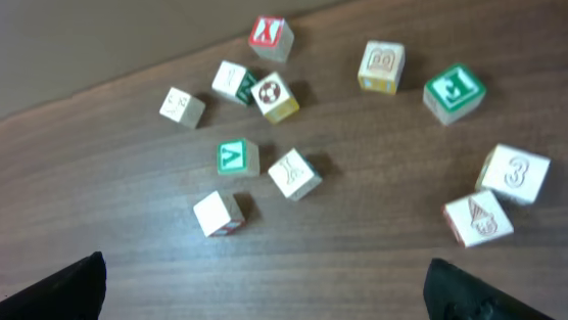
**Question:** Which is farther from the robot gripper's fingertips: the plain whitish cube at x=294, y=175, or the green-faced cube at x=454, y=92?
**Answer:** the green-faced cube

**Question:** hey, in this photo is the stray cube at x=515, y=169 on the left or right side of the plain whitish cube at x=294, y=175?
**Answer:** right

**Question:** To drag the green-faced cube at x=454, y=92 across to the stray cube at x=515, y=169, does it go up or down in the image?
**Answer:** down

